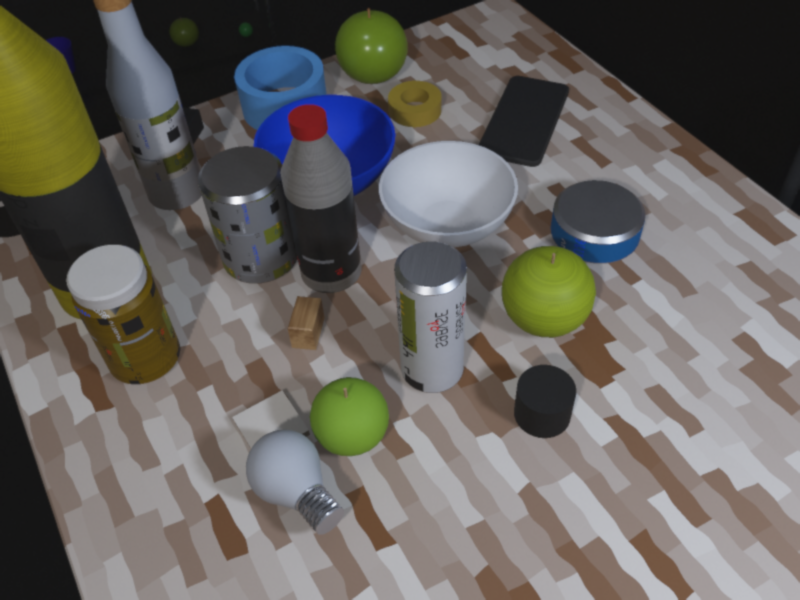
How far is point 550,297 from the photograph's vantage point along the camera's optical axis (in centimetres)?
66.3

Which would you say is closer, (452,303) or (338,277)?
(452,303)

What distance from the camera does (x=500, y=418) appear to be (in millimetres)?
666

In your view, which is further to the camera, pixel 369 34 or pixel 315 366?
pixel 369 34

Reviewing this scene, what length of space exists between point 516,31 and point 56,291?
630mm

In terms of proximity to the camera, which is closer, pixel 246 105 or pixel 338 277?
pixel 338 277

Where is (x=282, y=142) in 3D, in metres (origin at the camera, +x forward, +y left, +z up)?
(0.861, 0.123, 0.166)

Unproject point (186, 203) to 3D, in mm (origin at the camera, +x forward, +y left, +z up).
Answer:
(838, 218, 99)

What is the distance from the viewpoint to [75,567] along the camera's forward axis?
0.60m

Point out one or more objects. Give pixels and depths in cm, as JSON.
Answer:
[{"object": "bottle", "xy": [320, 203], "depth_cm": 67.2}, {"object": "cylinder", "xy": [544, 401], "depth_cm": 63.2}]

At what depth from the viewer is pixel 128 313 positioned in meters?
0.63

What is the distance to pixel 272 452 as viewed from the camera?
1.940ft

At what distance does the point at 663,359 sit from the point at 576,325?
8.3 centimetres

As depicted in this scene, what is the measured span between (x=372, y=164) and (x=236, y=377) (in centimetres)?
28.0

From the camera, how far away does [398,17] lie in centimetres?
244.9

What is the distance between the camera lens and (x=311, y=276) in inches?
29.39

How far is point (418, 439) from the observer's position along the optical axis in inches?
25.83

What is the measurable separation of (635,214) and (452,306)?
255mm
